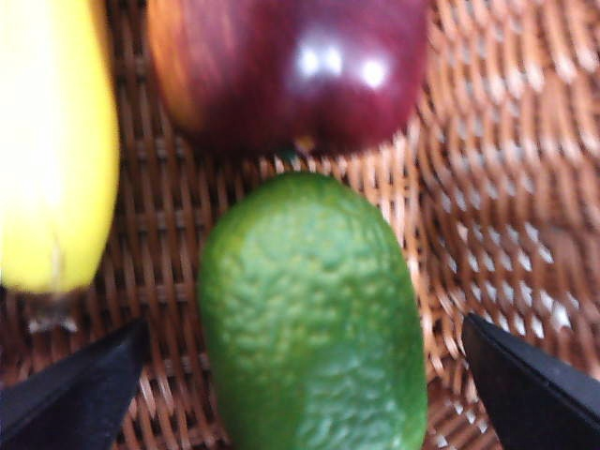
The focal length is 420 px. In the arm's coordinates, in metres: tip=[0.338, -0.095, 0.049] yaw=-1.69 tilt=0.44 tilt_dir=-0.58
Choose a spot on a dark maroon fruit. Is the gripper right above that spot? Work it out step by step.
Dark maroon fruit: at (290, 69)
Where the gripper would land: (310, 327)
Gap right in the image ≈ -0.013 m
Gap up in the image ≈ 0.059 m
Image right, in the arm's axes = (cos(yaw), sin(yaw)) = (cos(-1.69), sin(-1.69)) = (-0.119, -0.993)
Image up, in the arm's axes = (-sin(yaw), cos(yaw)) = (0.993, -0.119)
Move = gap right × image right + gap up × image up = -0.013 × (-0.119, -0.993) + 0.059 × (0.993, -0.119) = (0.060, 0.006) m
Target = tip + move = (0.338, -0.095) + (0.060, 0.006) = (0.398, -0.089) m
Length of the move = √(0.060² + 0.006²) = 0.060 m
Lined up (within 0.02 m)? 0.060 ≥ 0.02, so no
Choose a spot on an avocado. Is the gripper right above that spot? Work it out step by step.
Avocado: at (315, 319)
Where the gripper would land: (310, 327)
Gap right in the image ≈ -0.007 m
Gap up in the image ≈ 0.009 m
Image right, in the arm's axes = (cos(yaw), sin(yaw)) = (cos(-1.69), sin(-1.69)) = (-0.119, -0.993)
Image up, in the arm's axes = (-sin(yaw), cos(yaw)) = (0.993, -0.119)
Move = gap right × image right + gap up × image up = -0.007 × (-0.119, -0.993) + 0.009 × (0.993, -0.119) = (0.010, 0.006) m
Target = tip + move = (0.338, -0.095) + (0.010, 0.006) = (0.348, -0.089) m
Length of the move = √(0.010² + 0.006²) = 0.012 m
Lined up (within 0.02 m)? 0.012 < 0.02, so yes
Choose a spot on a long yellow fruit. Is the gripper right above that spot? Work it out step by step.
Long yellow fruit: at (52, 141)
Where the gripper would land: (310, 327)
Gap right in the image ≈ -0.060 m
Gap up in the image ≈ 0.046 m
Image right, in the arm's axes = (cos(yaw), sin(yaw)) = (cos(-1.69), sin(-1.69)) = (-0.119, -0.993)
Image up, in the arm's axes = (-sin(yaw), cos(yaw)) = (0.993, -0.119)
Move = gap right × image right + gap up × image up = -0.060 × (-0.119, -0.993) + 0.046 × (0.993, -0.119) = (0.053, 0.054) m
Target = tip + move = (0.338, -0.095) + (0.053, 0.054) = (0.391, -0.041) m
Length of the move = √(0.053² + 0.054²) = 0.076 m
Lined up (within 0.02 m)? 0.076 ≥ 0.02, so no
